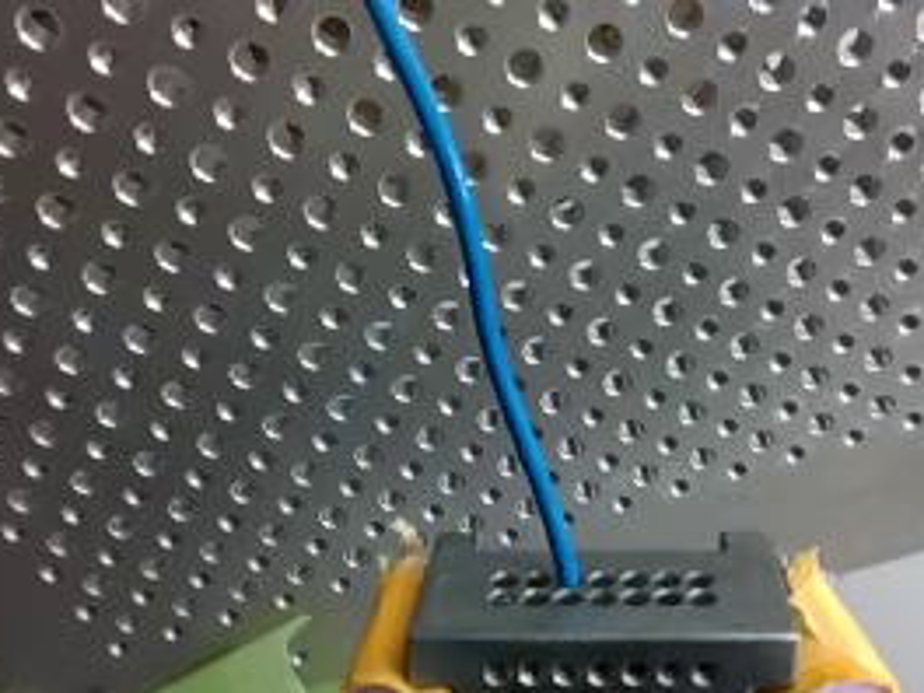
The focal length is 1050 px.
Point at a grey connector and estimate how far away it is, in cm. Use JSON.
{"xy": [607, 607], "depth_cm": 11.5}
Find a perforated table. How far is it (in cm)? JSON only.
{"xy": [918, 264], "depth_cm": 31.0}
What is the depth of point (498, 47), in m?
0.251
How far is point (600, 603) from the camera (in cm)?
11.8
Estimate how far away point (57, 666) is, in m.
0.368
